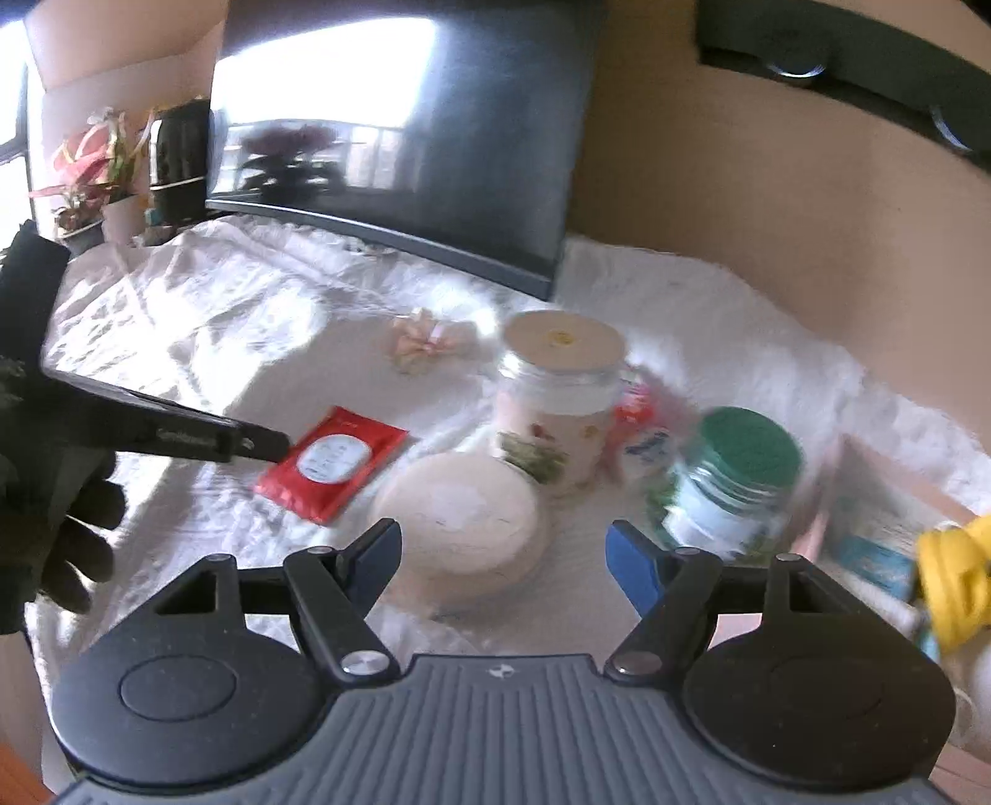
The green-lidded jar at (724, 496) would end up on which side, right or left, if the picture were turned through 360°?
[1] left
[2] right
[2]
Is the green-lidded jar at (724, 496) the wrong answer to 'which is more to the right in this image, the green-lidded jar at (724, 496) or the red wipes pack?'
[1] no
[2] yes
[1]
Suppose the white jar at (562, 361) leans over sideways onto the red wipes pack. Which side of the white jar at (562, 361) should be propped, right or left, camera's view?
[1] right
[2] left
[2]
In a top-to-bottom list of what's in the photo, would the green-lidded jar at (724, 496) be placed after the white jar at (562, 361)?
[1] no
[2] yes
[2]
